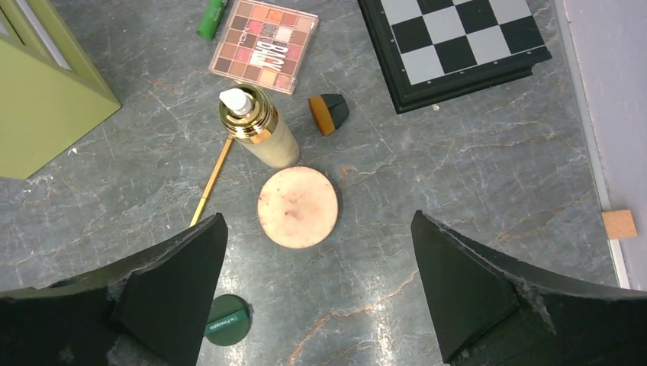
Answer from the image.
If the image were displayed upside down on a monitor, which of the eyeshadow palette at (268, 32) or the white bottle cap at (234, 98) would a viewer see further up the screen?
=> the white bottle cap
In a camera coordinate system whose z axis points into the scene, would the eyeshadow palette sit at a lower z than the white bottle cap at (234, 98)?
=> no
Which of the eyeshadow palette or the white bottle cap at (234, 98) could the wrist camera touch with a longer straight move?
=> the eyeshadow palette
